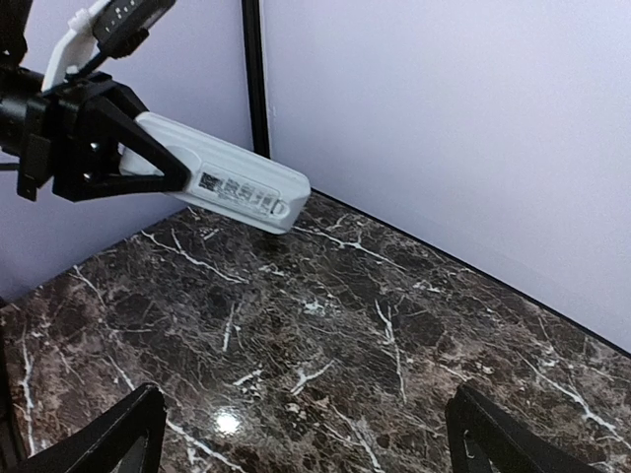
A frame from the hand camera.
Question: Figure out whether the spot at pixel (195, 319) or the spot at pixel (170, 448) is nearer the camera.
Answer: spot at pixel (170, 448)

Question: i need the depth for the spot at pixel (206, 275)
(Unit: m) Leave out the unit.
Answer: 0.543

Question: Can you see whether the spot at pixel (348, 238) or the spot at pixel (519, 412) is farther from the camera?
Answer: spot at pixel (348, 238)

